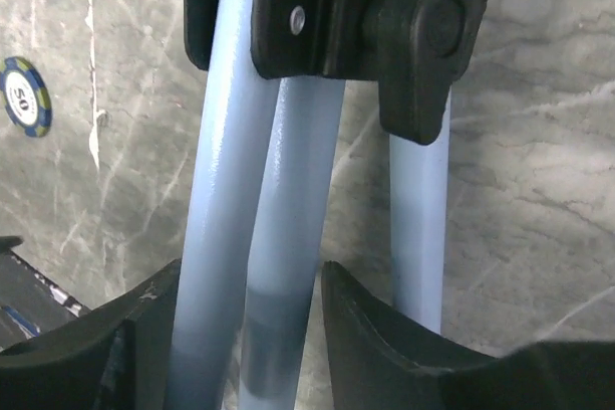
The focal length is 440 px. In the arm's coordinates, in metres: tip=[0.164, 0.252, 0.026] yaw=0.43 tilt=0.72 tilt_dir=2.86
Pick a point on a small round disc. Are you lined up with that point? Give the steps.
Small round disc: pixel (23, 89)
Spot straight below the gripper: (284, 246)
Offset right in the picture ≈ -0.151 m
Offset up in the picture ≈ 0.047 m
Picture right, in the arm's axes = (cos(yaw), sin(yaw)) = (cos(0.43), sin(0.43)) = (0.909, 0.417)
Picture up, in the arm's axes = (-sin(yaw), cos(yaw)) = (-0.417, 0.909)
Move = offset right * picture right + offset up * picture up = -0.151 * (0.909, 0.417) + 0.047 * (-0.417, 0.909) = (-0.157, -0.020) m
Goal = tip + move = (0.164, 0.252) + (-0.157, -0.020) = (0.007, 0.232) m
Length of the move = sqrt((-0.157)^2 + (-0.020)^2) = 0.158 m
Lined up (within 0.02 m)? 0.158 >= 0.02, so no
